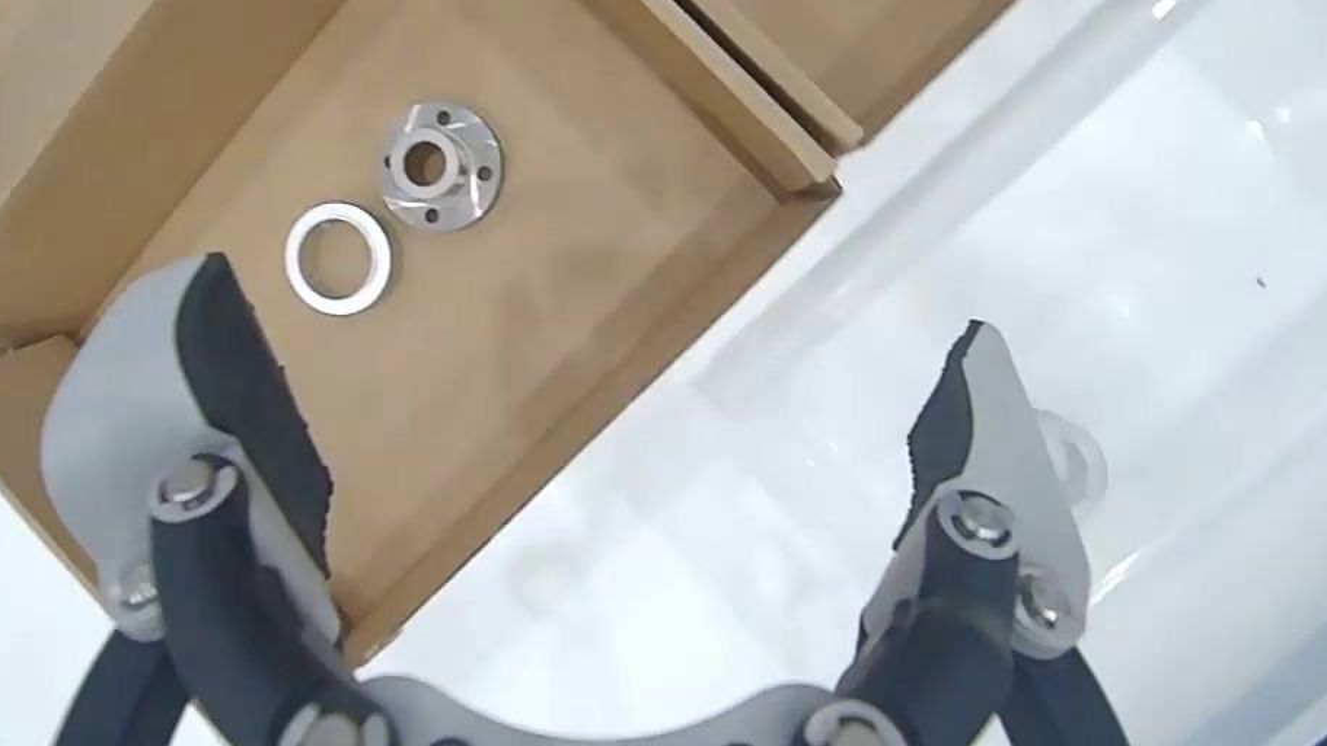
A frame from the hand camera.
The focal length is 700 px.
Can I get the width of the round metal flange at (437, 175), in centimetres?
5.0
What's the distance to the round metal flange at (437, 175) from the camera position, in centimetres?
29.9
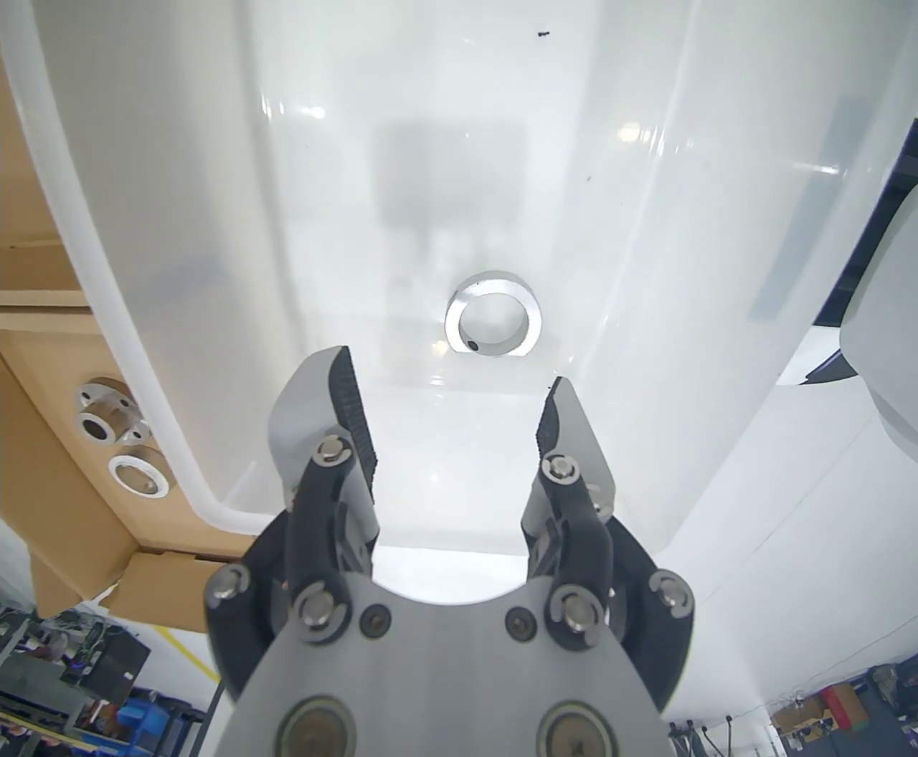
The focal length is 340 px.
What's the distance to the round metal flange at (492, 282) from the camera position, in centimetres?
16.4
